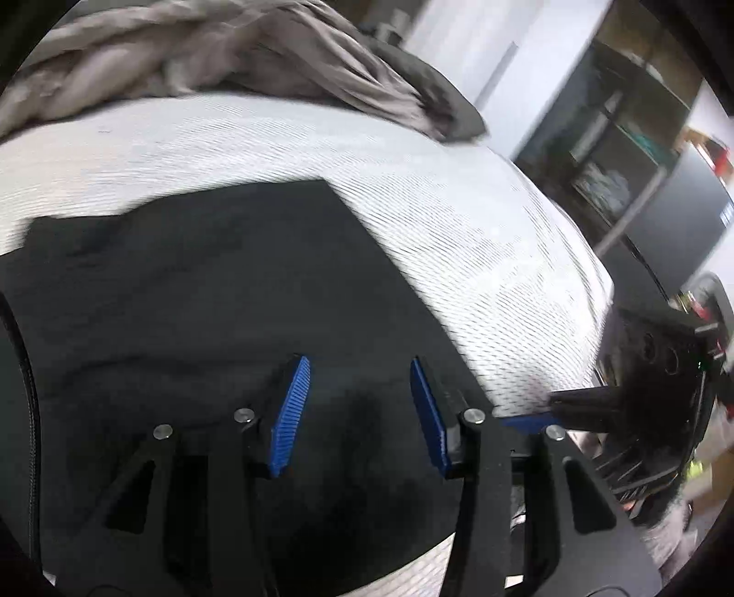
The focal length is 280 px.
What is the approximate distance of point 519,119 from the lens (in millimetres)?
1964

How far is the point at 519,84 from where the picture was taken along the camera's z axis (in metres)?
1.698

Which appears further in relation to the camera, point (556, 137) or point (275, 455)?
point (556, 137)

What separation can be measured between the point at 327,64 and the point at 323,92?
0.094 metres

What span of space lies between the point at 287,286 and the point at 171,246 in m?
0.102

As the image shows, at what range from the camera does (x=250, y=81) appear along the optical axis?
1.724 feet

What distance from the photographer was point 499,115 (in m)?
1.947

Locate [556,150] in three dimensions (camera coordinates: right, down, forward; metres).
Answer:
(1.889, -1.381, 1.980)

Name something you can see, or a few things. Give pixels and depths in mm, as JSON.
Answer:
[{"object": "pants", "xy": [206, 299], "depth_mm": 169}]

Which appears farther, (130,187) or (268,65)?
(268,65)

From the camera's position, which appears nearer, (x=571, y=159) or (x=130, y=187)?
(x=130, y=187)

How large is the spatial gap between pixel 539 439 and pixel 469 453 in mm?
23

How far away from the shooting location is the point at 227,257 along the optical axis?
0.646ft

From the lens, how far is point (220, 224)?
21.6 centimetres

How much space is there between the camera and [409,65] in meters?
0.674

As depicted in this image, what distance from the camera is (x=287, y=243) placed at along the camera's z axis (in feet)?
0.750

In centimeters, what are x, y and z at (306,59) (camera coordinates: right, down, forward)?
(-12.8, -55.8, 49.3)

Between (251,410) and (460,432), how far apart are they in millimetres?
63
